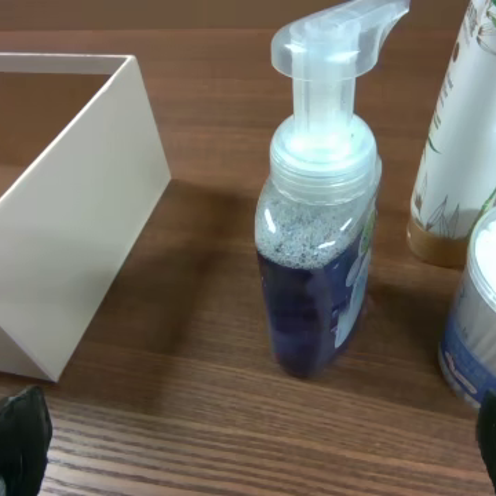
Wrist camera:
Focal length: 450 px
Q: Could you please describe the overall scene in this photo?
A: Several items stand on a brown wood-grain surface, including a clear pump bottle holding dark bluish-purple liquid. An open white box is on the left, and on the right are a tall white container with plant designs and a shorter container with a blue label, both partly out of view. Dark gripper tips show at the lower edges.
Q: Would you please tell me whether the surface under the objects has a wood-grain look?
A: Yes, it does.
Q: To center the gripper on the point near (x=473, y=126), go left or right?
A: Right.
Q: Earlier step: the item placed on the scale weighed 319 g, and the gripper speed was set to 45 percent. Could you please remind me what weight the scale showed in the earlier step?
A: The scale showed 319 g.
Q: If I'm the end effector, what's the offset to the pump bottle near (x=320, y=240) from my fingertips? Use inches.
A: Right 0.6 inches, up 0.1 inches, forward 3.3 inches.
